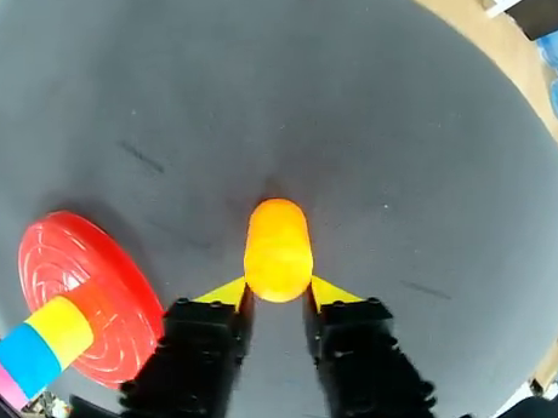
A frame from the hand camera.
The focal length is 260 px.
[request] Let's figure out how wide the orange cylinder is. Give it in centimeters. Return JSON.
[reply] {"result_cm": 3.1}
